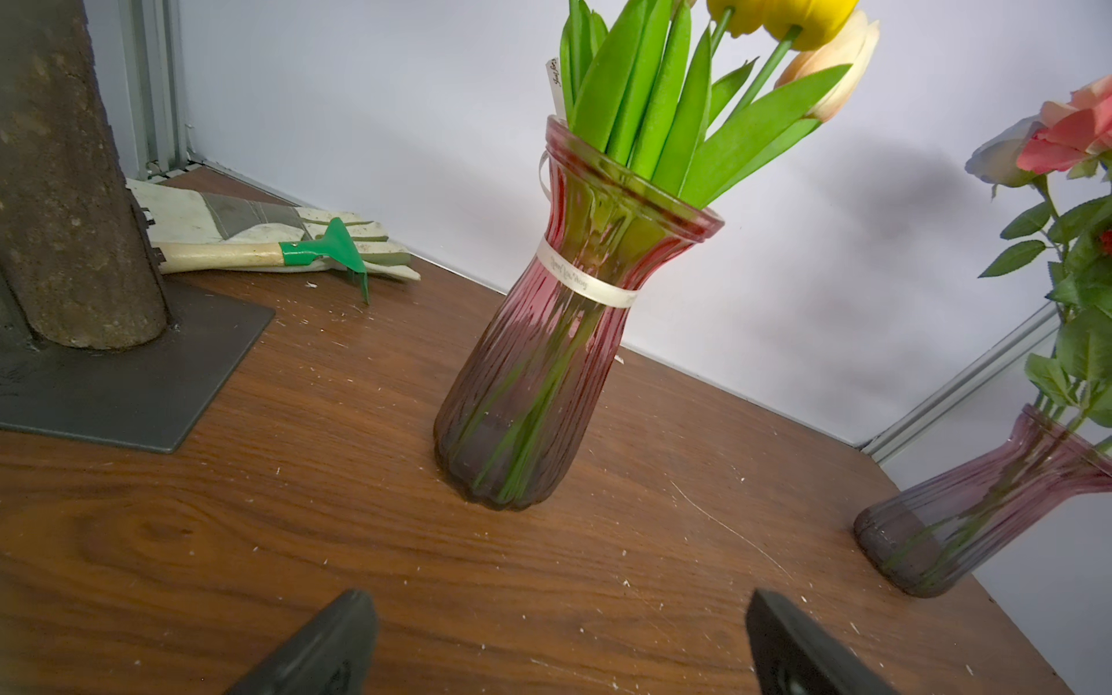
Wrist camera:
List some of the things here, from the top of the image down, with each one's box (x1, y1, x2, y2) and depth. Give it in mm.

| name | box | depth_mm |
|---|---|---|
| yellow tulip | [776, 10, 880, 122] | 179 |
| pink glass vase | [434, 118, 723, 509] | 239 |
| pink glass vase | [854, 405, 1112, 598] | 436 |

